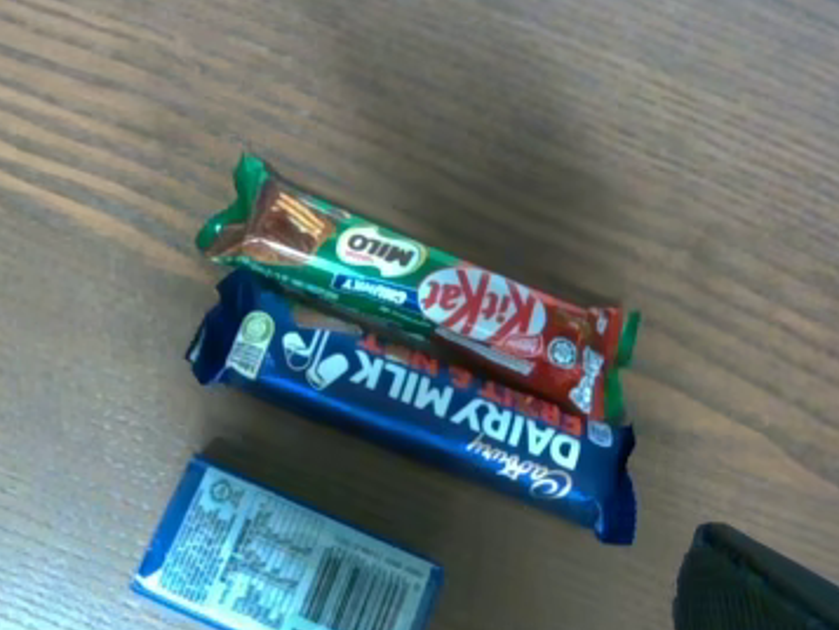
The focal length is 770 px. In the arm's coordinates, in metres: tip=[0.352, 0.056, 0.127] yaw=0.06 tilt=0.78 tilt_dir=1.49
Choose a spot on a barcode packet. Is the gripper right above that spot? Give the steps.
Barcode packet: pixel (266, 567)
Going straight down, the gripper lands at: (258, 552)
Gap right in the picture: about 0.002 m
Gap up in the picture: about -0.004 m
Picture right, in the arm's axes = (cos(yaw), sin(yaw)) = (cos(0.06), sin(0.06)) = (0.998, 0.060)
Picture up, in the arm's axes = (-sin(yaw), cos(yaw)) = (-0.060, 0.998)
Move = gap right * picture right + gap up * picture up = 0.002 * (0.998, 0.060) + (-0.004) * (-0.060, 0.998) = (0.002, -0.004) m
Target = tip + move = (0.352, 0.056) + (0.002, -0.004) = (0.354, 0.052) m
Length of the move = sqrt(0.002^2 + (-0.004)^2) = 0.004 m
Lined up (within 0.02 m)? 0.004 < 0.02, so yes
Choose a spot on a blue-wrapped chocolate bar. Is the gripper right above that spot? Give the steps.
Blue-wrapped chocolate bar: pixel (273, 349)
Going straight down, the gripper lands at: (258, 552)
Gap right in the picture: about 0.002 m
Gap up in the picture: about 0.057 m
Picture right, in the arm's axes = (cos(yaw), sin(yaw)) = (cos(0.06), sin(0.06)) = (0.998, 0.060)
Picture up, in the arm's axes = (-sin(yaw), cos(yaw)) = (-0.060, 0.998)
Move = gap right * picture right + gap up * picture up = 0.002 * (0.998, 0.060) + 0.057 * (-0.060, 0.998) = (-0.001, 0.057) m
Target = tip + move = (0.352, 0.056) + (-0.001, 0.057) = (0.351, 0.113) m
Length of the move = sqrt((-0.001)^2 + 0.057^2) = 0.057 m
Lined up (within 0.02 m)? 0.057 >= 0.02, so no
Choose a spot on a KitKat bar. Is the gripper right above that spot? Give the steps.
KitKat bar: pixel (548, 344)
Going straight down, the gripper lands at: (258, 552)
Gap right in the picture: about 0.086 m
Gap up in the picture: about 0.061 m
Picture right, in the arm's axes = (cos(yaw), sin(yaw)) = (cos(0.06), sin(0.06)) = (0.998, 0.060)
Picture up, in the arm's axes = (-sin(yaw), cos(yaw)) = (-0.060, 0.998)
Move = gap right * picture right + gap up * picture up = 0.086 * (0.998, 0.060) + 0.061 * (-0.060, 0.998) = (0.082, 0.066) m
Target = tip + move = (0.352, 0.056) + (0.082, 0.066) = (0.434, 0.122) m
Length of the move = sqrt(0.082^2 + 0.066^2) = 0.105 m
Lined up (within 0.02 m)? 0.105 >= 0.02, so no
